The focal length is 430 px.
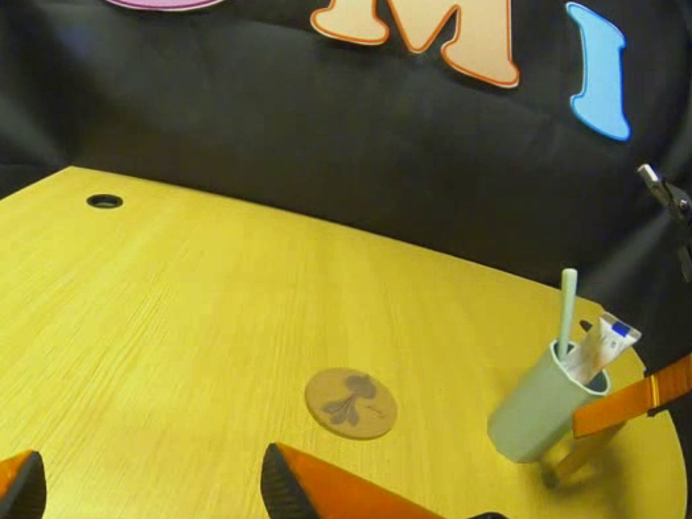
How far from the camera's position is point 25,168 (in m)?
0.490

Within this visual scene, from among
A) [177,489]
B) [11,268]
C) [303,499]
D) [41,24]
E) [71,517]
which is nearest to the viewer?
[303,499]

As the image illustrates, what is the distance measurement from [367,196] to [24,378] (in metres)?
0.569

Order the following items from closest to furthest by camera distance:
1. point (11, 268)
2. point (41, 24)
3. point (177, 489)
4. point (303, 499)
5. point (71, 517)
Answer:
point (303, 499)
point (71, 517)
point (177, 489)
point (11, 268)
point (41, 24)

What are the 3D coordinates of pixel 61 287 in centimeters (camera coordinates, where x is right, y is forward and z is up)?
(-24.3, 30.3, -2.6)

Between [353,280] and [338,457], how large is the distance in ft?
0.941

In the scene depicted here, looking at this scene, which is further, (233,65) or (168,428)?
(233,65)

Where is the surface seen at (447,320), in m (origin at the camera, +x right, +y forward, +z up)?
(0.133, 0.526, -0.081)

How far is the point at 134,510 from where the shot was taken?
165 millimetres

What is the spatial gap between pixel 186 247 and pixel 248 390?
0.756ft

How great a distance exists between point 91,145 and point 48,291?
0.364m

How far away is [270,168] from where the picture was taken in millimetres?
621

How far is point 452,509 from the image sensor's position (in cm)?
25.3

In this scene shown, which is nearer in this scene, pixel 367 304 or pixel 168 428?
pixel 168 428

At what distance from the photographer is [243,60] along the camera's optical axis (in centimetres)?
52.3

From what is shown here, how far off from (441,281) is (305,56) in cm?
40.8

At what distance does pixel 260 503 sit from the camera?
8.08 inches

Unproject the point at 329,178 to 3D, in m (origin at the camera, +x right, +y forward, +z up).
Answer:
(-0.020, 0.649, 0.139)

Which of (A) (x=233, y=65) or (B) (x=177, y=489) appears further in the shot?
(A) (x=233, y=65)

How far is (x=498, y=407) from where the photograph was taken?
1.234 feet

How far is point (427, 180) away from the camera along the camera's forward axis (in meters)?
0.680

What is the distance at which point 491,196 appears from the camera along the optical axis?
707 millimetres

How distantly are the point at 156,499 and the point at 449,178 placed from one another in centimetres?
64.4
